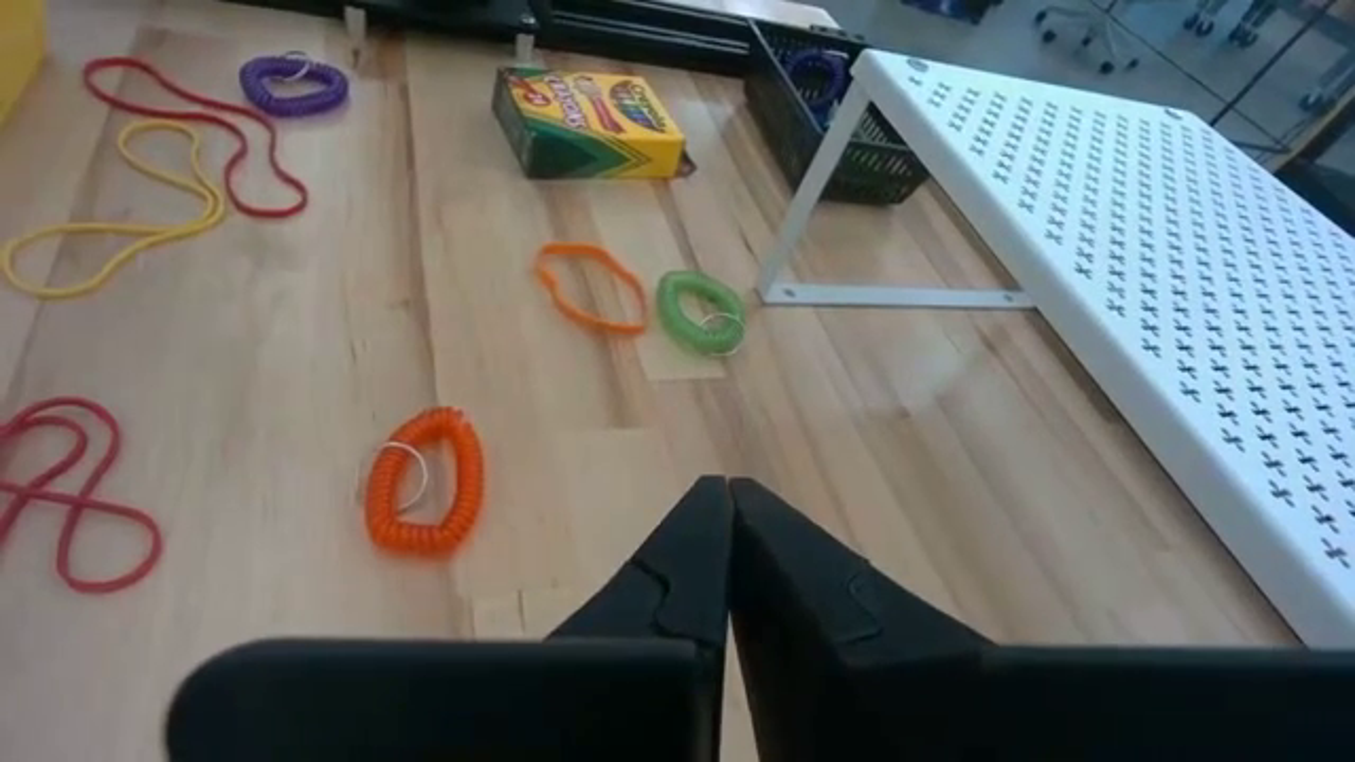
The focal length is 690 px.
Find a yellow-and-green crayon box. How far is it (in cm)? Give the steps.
Position in the image: (589, 128)
Endpoints: (500, 122), (674, 122)
Size in the image = 674 - 500 = 174 px
True size ≈ 10.3 cm
Distance from the camera = focal length * true size / size in the image = 690 * 10.3 / 174 = 40.8 cm
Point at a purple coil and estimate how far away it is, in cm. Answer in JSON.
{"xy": [276, 66], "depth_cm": 37.8}
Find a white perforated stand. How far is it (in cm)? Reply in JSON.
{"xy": [1178, 263], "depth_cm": 23.7}
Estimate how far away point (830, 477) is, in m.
0.313
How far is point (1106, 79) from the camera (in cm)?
352.6
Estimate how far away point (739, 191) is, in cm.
44.3
